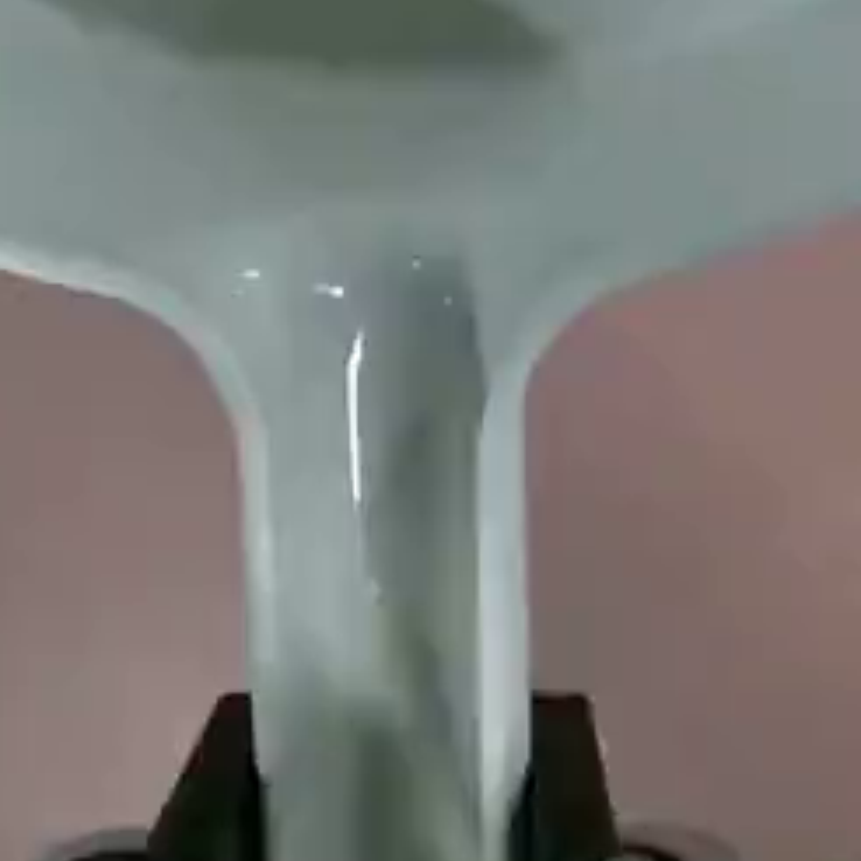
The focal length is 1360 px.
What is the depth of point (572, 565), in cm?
47.2
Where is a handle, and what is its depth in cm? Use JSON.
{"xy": [379, 418], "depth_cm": 13.9}
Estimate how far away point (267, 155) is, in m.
0.165
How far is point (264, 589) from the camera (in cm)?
13.7
